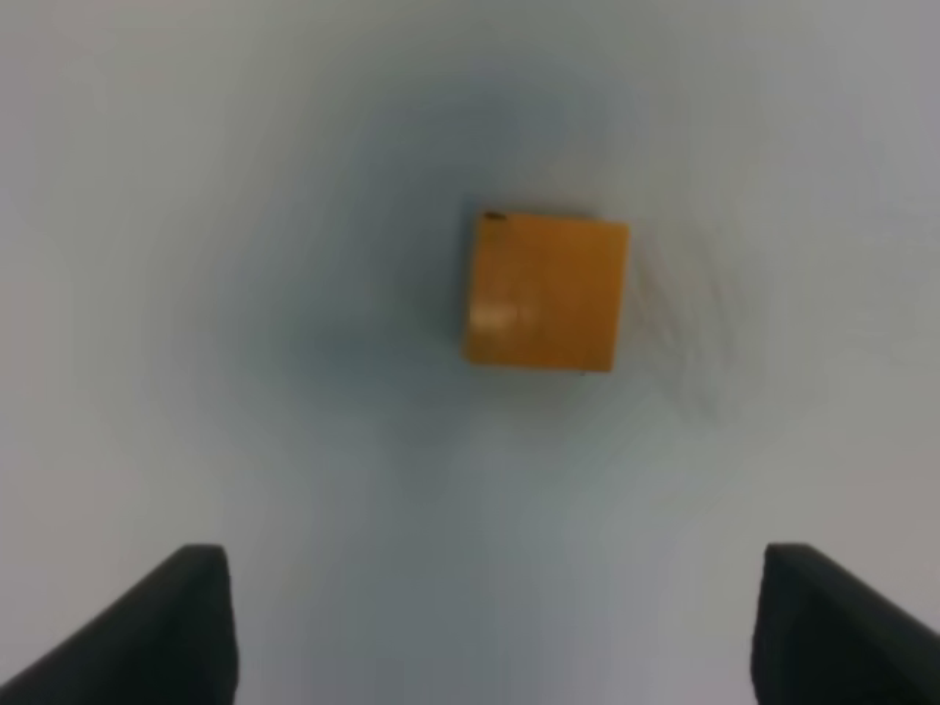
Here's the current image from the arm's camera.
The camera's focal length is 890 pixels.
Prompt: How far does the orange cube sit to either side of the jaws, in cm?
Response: Right: 1.7 centimeters.

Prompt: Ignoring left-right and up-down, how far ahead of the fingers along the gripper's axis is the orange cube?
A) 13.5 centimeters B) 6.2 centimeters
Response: A

